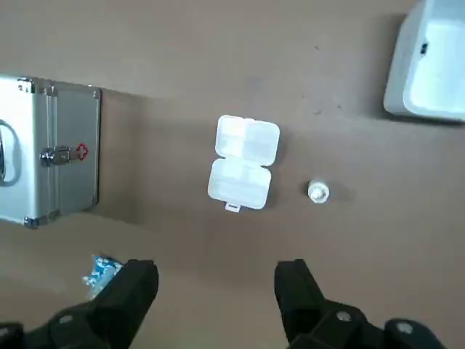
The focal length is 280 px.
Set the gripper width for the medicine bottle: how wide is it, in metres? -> 0.035
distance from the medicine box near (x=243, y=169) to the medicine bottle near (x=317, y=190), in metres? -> 0.135
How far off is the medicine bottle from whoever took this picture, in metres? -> 0.454
